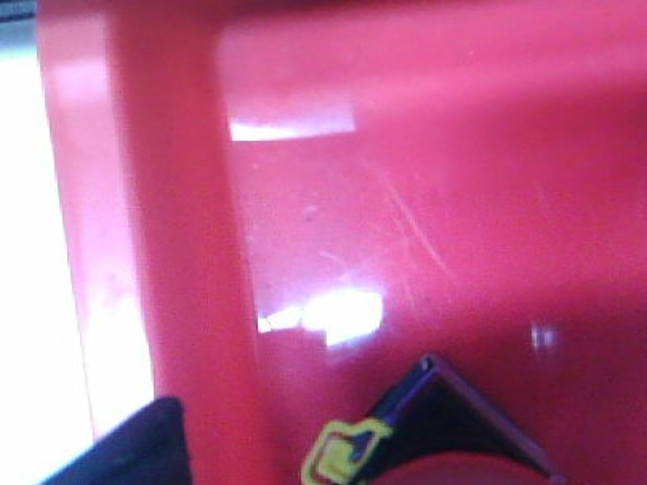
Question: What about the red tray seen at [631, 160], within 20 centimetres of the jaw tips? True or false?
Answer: True.

